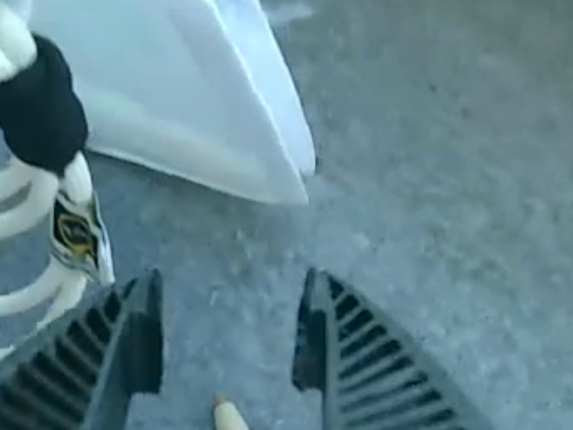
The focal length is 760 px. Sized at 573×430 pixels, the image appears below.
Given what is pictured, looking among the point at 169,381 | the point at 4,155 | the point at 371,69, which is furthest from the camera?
the point at 371,69

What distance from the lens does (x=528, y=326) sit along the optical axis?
12.36 inches

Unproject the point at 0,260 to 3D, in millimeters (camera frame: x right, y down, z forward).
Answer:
(-115, 19, 301)

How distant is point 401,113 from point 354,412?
0.950 feet

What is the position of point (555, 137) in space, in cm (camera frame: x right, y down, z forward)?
(12.8, -3.8, 37.5)

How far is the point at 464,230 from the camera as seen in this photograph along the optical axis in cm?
33.7

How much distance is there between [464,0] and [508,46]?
3.9 cm

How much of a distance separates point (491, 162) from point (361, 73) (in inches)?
3.05

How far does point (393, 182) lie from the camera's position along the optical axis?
347mm

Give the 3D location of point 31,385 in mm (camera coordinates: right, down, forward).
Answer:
(-33, 22, 97)

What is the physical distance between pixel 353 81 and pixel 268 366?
0.159m

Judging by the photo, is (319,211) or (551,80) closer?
(319,211)

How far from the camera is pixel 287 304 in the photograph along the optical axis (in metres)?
0.306

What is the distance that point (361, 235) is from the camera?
1.078 ft

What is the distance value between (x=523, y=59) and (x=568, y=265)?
12.5 cm

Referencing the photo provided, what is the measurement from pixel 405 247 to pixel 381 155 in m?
0.049

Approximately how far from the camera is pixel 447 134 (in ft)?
1.206

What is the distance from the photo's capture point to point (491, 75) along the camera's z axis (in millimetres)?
395

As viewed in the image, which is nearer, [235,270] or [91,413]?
[91,413]

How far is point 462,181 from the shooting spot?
0.353 meters

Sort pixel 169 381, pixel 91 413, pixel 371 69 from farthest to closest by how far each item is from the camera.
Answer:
1. pixel 371 69
2. pixel 169 381
3. pixel 91 413

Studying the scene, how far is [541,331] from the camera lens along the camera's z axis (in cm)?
31.3
